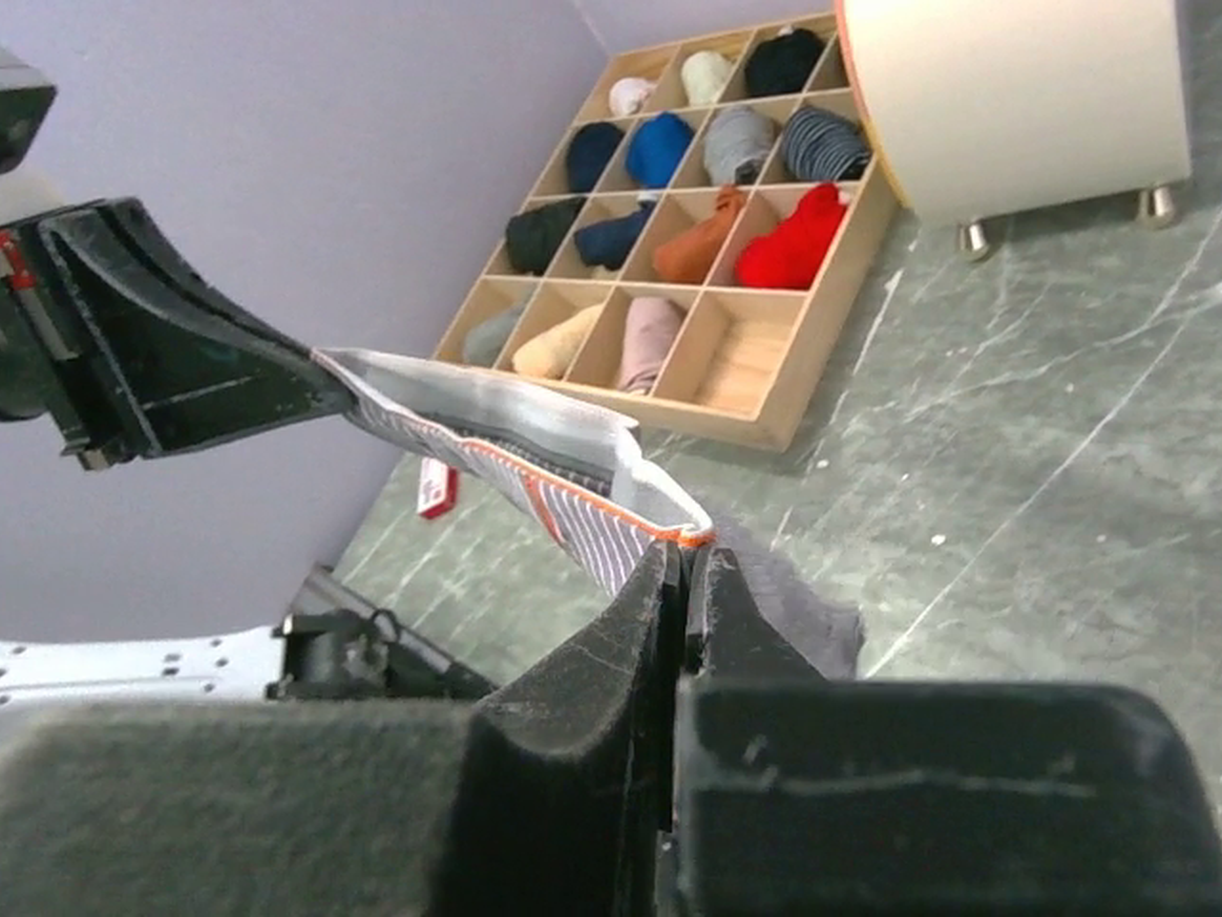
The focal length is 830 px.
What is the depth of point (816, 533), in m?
0.59
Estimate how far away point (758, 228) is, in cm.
72.4
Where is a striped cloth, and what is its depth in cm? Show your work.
Location: (825, 148)
Edges: (814, 183), (836, 115)
Apparent span = sqrt((836 - 814)^2 + (183 - 115)^2) = 71 px
Actual span: about 6.3 cm
Depth = focal length * actual span / apparent span = 830 * 6.3 / 71 = 73.6 cm
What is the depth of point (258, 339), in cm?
34.9
